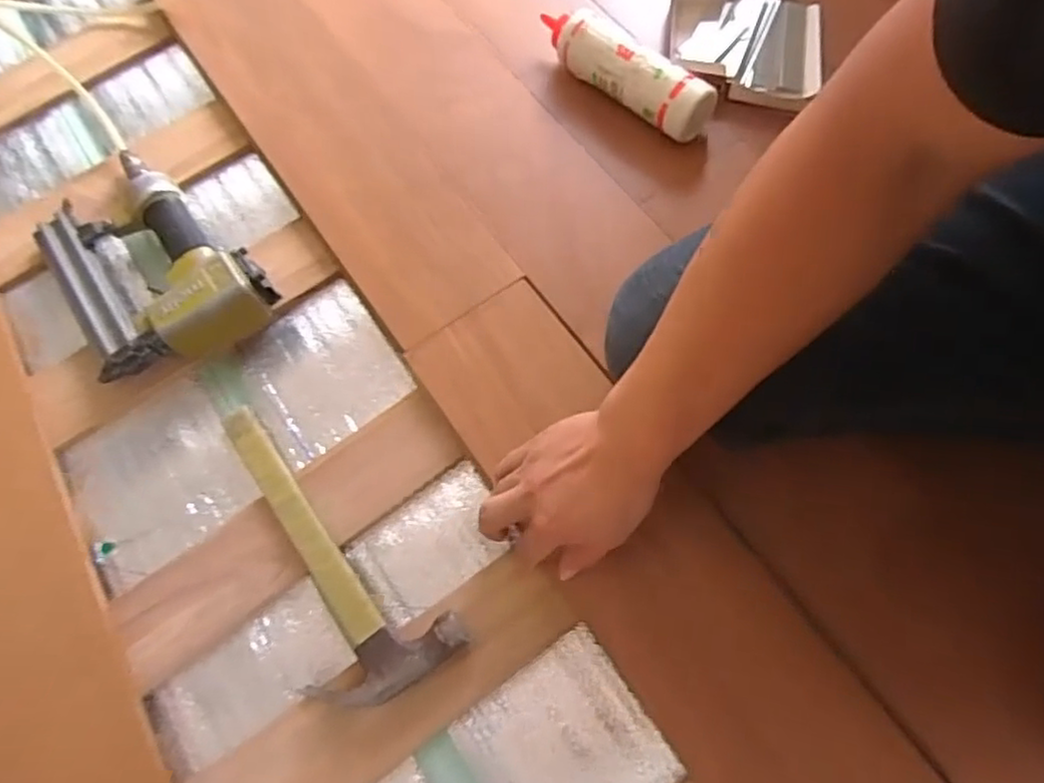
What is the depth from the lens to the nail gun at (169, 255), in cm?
67.9
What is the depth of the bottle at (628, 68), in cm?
70.6
